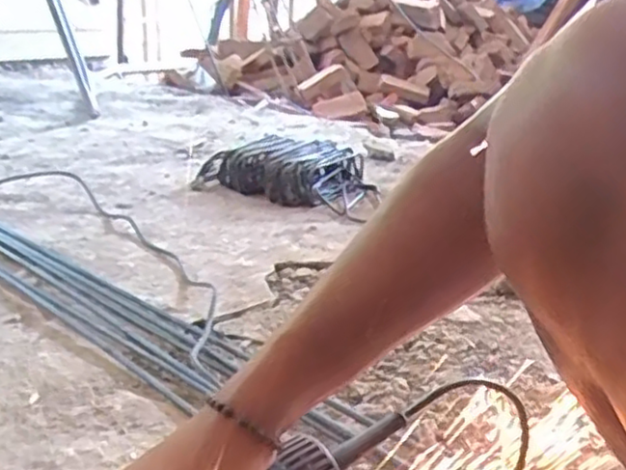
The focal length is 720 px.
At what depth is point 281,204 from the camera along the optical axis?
1352mm

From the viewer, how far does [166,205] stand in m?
1.366

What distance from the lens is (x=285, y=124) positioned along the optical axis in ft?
6.762

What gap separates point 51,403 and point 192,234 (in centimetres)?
52.9

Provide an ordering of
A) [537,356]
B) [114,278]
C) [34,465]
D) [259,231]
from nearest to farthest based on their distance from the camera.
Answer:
1. [34,465]
2. [537,356]
3. [114,278]
4. [259,231]

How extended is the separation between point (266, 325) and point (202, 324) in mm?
85

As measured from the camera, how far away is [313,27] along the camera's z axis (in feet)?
7.500

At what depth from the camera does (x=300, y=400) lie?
1.323 feet

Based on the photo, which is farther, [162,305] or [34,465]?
[162,305]

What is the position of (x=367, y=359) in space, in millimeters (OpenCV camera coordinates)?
(32, 74, 425)

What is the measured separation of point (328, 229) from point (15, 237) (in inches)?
19.91

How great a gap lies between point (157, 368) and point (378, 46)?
164.6 centimetres

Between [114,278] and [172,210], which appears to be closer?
[114,278]

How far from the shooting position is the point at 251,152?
4.828 ft

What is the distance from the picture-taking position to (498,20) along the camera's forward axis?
255.6 cm

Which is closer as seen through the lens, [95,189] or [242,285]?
[242,285]

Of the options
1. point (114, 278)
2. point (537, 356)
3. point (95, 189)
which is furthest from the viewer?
point (95, 189)

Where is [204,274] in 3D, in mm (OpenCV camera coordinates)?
(-159, 58, 1069)

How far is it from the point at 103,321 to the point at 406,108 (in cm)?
146.7

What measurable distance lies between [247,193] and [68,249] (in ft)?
1.190

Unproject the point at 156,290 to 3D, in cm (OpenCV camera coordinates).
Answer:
(-21.8, 7.9, 102.2)

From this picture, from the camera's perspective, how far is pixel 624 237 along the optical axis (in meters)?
0.249

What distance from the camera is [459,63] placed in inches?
92.21
